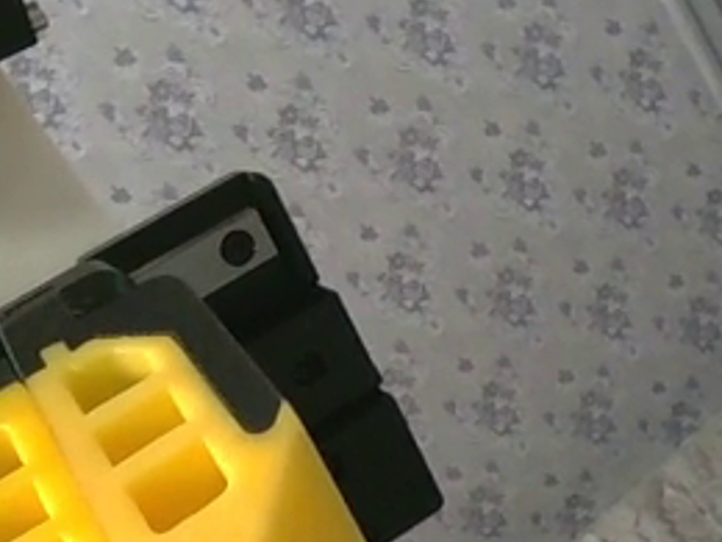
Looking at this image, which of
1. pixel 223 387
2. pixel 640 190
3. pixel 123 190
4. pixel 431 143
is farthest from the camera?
pixel 640 190

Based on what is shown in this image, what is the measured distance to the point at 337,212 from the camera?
0.77 m

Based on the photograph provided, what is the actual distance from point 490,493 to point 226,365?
0.74 meters

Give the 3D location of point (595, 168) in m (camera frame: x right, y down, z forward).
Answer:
(0.174, -0.075, 0.821)

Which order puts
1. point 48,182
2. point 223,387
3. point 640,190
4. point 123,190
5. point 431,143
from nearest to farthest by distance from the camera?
point 223,387
point 48,182
point 123,190
point 431,143
point 640,190

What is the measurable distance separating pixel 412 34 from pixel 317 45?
67mm

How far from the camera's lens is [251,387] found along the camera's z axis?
130mm

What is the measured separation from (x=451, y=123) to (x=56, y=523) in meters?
0.68

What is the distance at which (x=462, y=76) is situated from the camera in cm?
77.7

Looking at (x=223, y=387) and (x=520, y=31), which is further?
(x=520, y=31)

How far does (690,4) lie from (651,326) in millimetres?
243

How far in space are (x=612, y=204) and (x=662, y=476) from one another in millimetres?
208

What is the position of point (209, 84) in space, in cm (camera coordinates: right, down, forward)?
(-9.9, -12.0, 72.3)

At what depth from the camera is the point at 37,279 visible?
17.9cm

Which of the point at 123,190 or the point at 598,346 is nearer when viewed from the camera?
the point at 123,190

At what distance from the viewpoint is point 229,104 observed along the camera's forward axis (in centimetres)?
72.9

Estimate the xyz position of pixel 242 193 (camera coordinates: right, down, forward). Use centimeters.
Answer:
(-2.0, -1.3, 18.7)

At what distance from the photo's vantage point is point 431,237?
792 millimetres

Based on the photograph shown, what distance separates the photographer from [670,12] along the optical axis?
81.3cm

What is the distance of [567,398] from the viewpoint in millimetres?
854

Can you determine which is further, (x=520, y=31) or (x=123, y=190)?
(x=520, y=31)

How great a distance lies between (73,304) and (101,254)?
0.089ft

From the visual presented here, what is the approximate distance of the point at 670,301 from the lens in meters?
0.86
